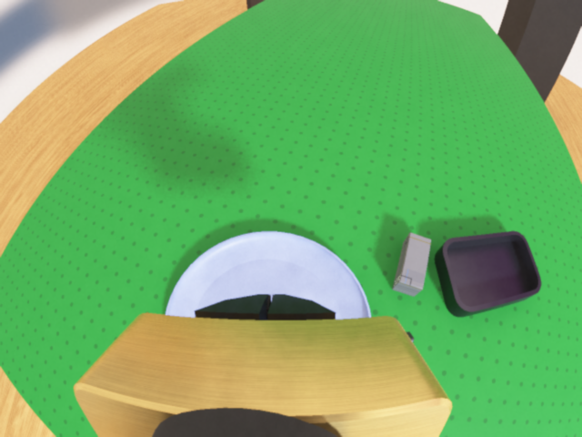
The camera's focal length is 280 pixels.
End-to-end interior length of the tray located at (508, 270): 11 cm
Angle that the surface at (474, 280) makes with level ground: 0°
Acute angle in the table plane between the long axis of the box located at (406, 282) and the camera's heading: 25°
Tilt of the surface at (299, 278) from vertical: 90°
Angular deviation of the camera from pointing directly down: 32°
